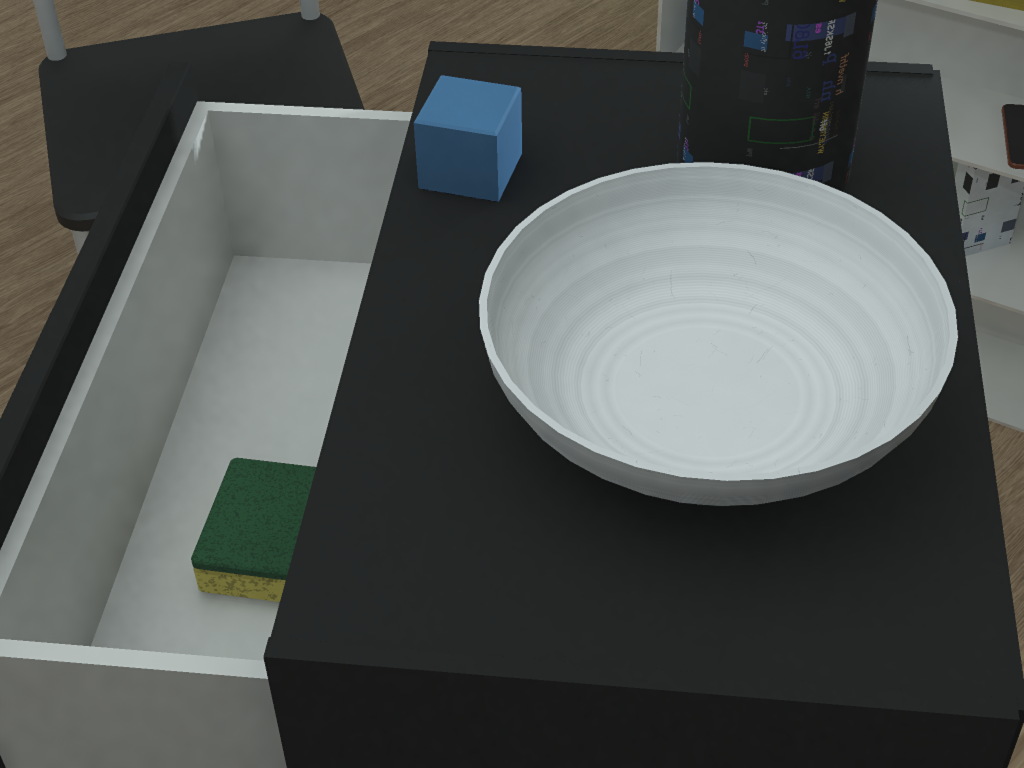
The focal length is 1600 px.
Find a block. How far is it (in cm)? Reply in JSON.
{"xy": [468, 138], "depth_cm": 73.1}
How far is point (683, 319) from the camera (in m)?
0.686
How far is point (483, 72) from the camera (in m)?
0.831
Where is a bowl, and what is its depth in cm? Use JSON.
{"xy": [717, 331], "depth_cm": 68.1}
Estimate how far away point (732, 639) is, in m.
0.571
